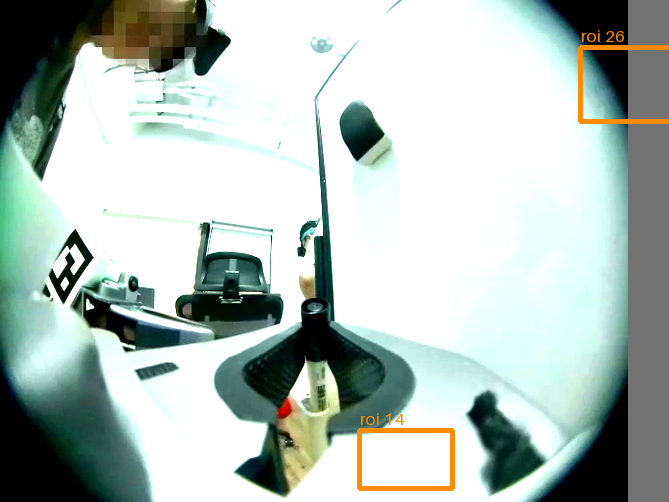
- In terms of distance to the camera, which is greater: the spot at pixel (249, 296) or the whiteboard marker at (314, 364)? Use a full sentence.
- Of the spot at pixel (249, 296) and the whiteboard marker at (314, 364), the more remote from the camera is the spot at pixel (249, 296).
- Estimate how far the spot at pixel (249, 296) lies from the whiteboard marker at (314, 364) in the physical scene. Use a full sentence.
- The distance from the whiteboard marker at (314, 364) to the spot at pixel (249, 296) is 615 mm.
